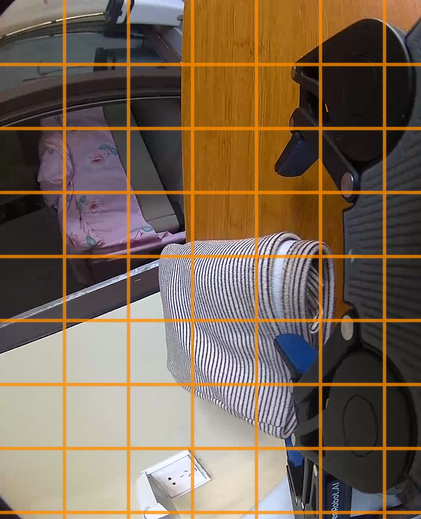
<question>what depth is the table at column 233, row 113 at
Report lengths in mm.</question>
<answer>About 184 millimetres</answer>
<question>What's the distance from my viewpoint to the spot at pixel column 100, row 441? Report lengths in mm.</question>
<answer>About 295 millimetres</answer>
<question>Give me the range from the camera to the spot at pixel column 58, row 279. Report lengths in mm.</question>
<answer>About 2336 millimetres</answer>
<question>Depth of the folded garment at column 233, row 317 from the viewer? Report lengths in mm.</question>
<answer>About 172 millimetres</answer>
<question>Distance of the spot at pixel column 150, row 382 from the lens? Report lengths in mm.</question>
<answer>About 385 millimetres</answer>
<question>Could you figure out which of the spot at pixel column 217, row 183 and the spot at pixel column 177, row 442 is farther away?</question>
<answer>The spot at pixel column 177, row 442</answer>
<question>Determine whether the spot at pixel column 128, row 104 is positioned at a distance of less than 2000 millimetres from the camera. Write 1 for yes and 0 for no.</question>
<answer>1</answer>
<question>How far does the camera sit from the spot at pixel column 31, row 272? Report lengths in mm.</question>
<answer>About 2208 millimetres</answer>
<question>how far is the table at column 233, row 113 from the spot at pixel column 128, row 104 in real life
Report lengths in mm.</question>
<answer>About 1731 millimetres</answer>
